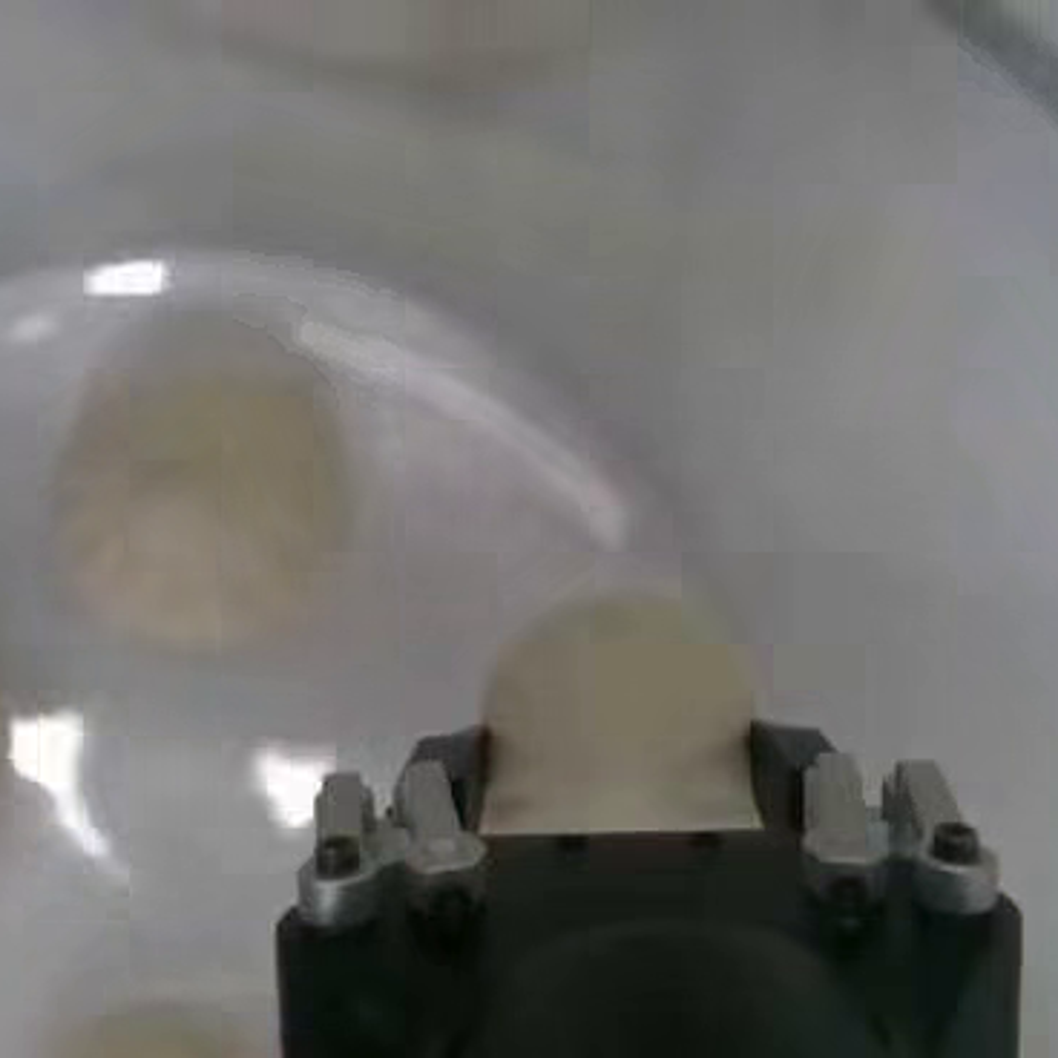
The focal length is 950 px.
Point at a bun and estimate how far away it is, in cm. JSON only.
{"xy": [619, 711], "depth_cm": 23.2}
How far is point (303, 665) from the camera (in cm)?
30.1
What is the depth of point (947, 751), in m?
0.35
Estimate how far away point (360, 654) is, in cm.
30.4
